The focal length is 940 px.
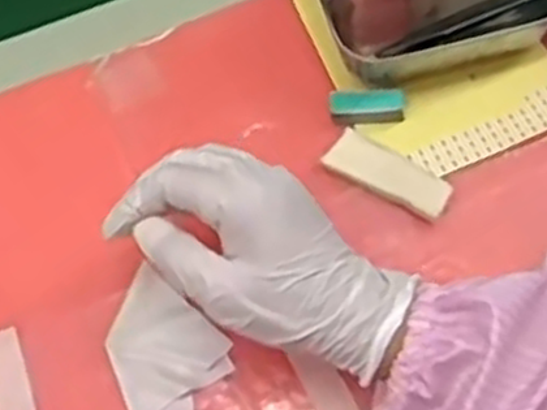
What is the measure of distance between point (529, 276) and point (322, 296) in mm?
90

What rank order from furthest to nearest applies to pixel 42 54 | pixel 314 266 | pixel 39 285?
pixel 42 54, pixel 39 285, pixel 314 266

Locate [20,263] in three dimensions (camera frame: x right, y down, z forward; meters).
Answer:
(-0.134, 0.031, 0.511)

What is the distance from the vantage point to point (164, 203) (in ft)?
1.409

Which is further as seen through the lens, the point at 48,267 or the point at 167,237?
the point at 48,267

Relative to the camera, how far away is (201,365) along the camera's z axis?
478 millimetres

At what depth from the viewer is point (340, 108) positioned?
52.6 cm

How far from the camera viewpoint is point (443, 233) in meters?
0.504

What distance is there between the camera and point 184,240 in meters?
0.425

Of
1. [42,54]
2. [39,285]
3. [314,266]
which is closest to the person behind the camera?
[314,266]

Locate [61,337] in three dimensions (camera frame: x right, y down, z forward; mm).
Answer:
(-108, 67, 491)

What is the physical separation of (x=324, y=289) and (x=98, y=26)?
0.254m

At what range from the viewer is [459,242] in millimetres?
502

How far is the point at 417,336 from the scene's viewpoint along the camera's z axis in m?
0.417

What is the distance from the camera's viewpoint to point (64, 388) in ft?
1.574

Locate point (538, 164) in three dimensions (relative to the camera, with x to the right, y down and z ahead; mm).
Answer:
(147, -22, 516)

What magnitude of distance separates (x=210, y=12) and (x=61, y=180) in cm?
13.4

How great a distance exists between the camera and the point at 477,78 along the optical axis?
1.781 feet

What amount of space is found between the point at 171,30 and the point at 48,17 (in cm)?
8.8

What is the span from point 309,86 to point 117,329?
0.572 ft

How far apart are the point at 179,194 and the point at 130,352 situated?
4.03 inches

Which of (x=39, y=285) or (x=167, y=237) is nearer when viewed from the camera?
(x=167, y=237)
